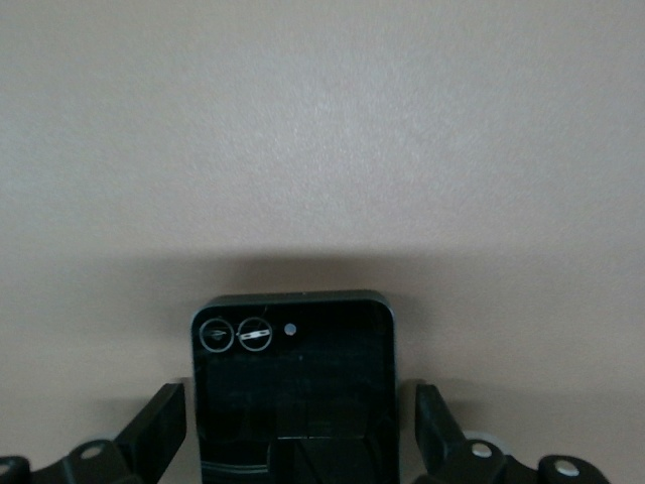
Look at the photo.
Prompt: In the actual world, the small black phone near (294, 387) is how far from the point at (514, 235)? Tell me briefly.
Response: About 95 millimetres.

Prompt: What's the 3D distance the point at (362, 324) to the point at (500, 244)? Tell me briefly.
Response: Roughly 59 millimetres in a straight line.

Prompt: Tell me the distance from the viewpoint to the small black phone near (294, 387). Tell me briefly.
Response: 134 millimetres or so.

